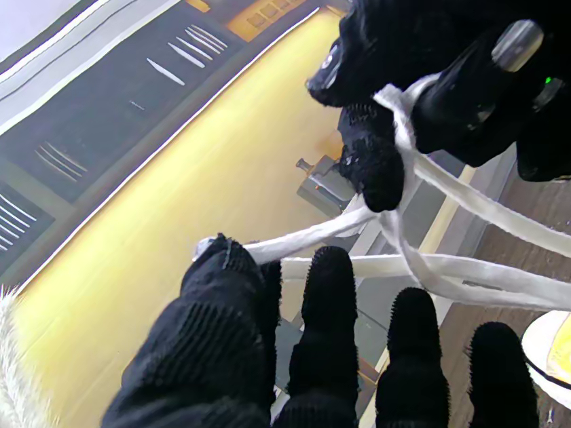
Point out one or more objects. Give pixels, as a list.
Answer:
- lace strands (481, 275)

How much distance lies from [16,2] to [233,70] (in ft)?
1.360

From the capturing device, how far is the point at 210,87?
0.701m

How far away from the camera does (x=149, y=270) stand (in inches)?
23.05

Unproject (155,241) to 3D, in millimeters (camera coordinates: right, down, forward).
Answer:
(-203, 44, 602)

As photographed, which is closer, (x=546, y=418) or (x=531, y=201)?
(x=546, y=418)

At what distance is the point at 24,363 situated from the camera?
1.764 feet

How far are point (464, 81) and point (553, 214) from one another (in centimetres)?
40.6

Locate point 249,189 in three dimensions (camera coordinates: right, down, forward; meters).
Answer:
(-0.059, -0.040, 0.641)

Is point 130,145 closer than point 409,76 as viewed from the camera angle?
No

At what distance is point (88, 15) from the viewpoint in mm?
734

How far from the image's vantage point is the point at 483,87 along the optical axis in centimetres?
10.3

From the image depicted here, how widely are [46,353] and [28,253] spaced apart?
0.501ft

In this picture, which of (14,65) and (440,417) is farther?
(14,65)

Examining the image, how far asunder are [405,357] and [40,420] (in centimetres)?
59.9

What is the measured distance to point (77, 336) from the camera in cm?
55.1

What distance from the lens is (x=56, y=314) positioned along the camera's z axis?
56.0cm

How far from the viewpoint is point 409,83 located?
120mm
